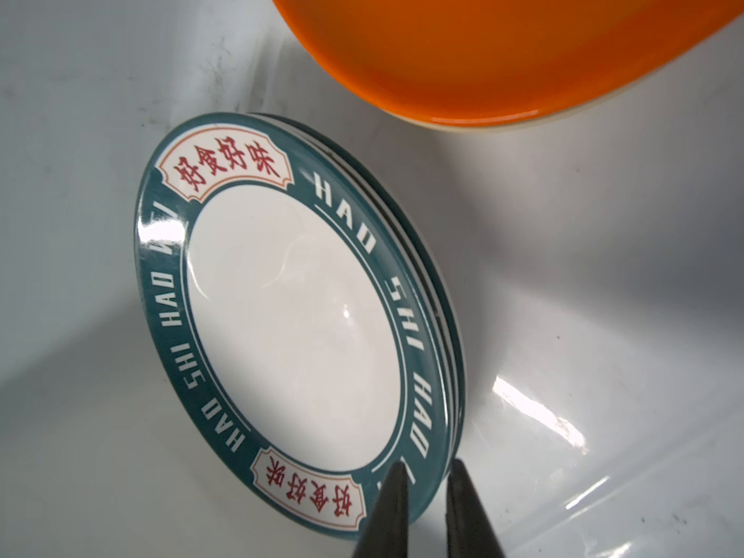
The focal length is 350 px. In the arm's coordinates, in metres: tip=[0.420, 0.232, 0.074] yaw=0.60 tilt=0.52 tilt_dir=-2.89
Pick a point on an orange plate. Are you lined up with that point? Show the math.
Orange plate: pixel (424, 13)
Where the gripper would land: (447, 429)
Gap right in the picture ≈ -0.005 m
Gap up in the picture ≈ 0.105 m
Picture right, in the arm's axes = (cos(yaw), sin(yaw)) = (cos(0.60), sin(0.60)) = (0.825, 0.565)
Picture up, in the arm's axes = (-sin(yaw), cos(yaw)) = (-0.565, 0.825)
Move = gap right · picture right + gap up · picture up = -0.005 · (0.825, 0.565) + 0.105 · (-0.565, 0.825) = (-0.063, 0.084) m
New position = tip + move = (0.420, 0.232) + (-0.063, 0.084) = (0.357, 0.316) m
Length of the move = √((-0.063)² + 0.084²) = 0.105 m
Lined up (within 0.02 m)? 0.105 ≥ 0.02, so no
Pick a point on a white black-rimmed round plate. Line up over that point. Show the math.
White black-rimmed round plate: pixel (302, 319)
Where the gripper would land: (447, 429)
Gap right in the picture ≈ -0.075 m
Gap up in the picture ≈ 0.014 m
Picture right, in the arm's axes = (cos(yaw), sin(yaw)) = (cos(0.60), sin(0.60)) = (0.825, 0.565)
Picture up, in the arm's axes = (-sin(yaw), cos(yaw)) = (-0.565, 0.825)
Move = gap right · picture right + gap up · picture up = -0.075 · (0.825, 0.565) + 0.014 · (-0.565, 0.825) = (-0.070, -0.031) m
New position = tip + move = (0.420, 0.232) + (-0.070, -0.031) = (0.350, 0.201) m
Length of the move = √((-0.070)² + (-0.031)²) = 0.077 m
Lined up already (within 0.02 m)? 0.077 ≥ 0.02, so no
